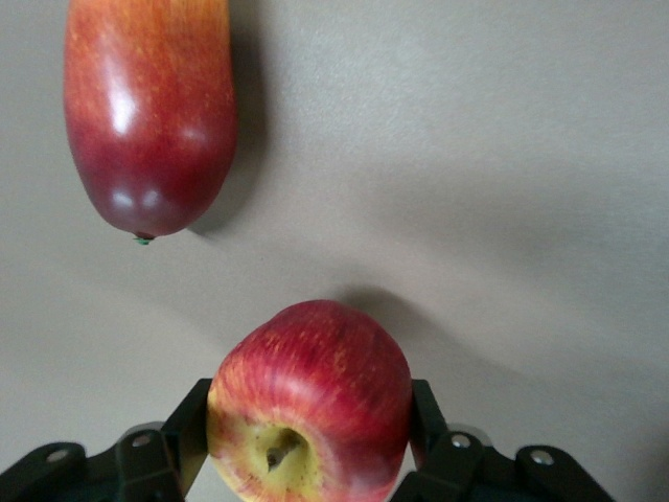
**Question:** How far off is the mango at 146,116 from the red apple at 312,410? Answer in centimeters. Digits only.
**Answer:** 11.1

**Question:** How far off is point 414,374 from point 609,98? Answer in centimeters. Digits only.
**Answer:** 13.8

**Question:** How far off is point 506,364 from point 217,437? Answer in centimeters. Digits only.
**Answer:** 12.4

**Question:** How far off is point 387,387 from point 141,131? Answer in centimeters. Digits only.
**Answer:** 11.9

